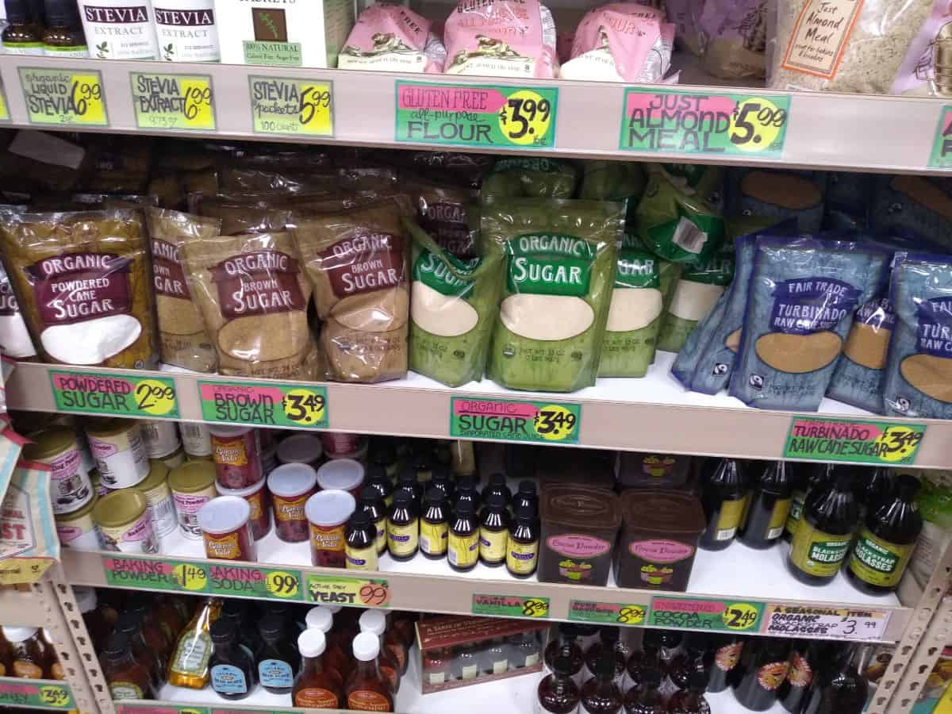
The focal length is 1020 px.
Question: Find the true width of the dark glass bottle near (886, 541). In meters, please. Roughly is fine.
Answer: about 0.07 meters

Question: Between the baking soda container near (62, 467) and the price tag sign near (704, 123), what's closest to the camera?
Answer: the price tag sign

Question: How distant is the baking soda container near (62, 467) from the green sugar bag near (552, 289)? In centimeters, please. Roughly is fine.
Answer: about 69 centimeters

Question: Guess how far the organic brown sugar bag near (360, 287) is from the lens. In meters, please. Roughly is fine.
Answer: about 1.27 meters

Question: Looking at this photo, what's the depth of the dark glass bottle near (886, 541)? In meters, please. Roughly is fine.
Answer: about 1.33 meters

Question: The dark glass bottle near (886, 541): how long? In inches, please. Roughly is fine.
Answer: about 6 inches

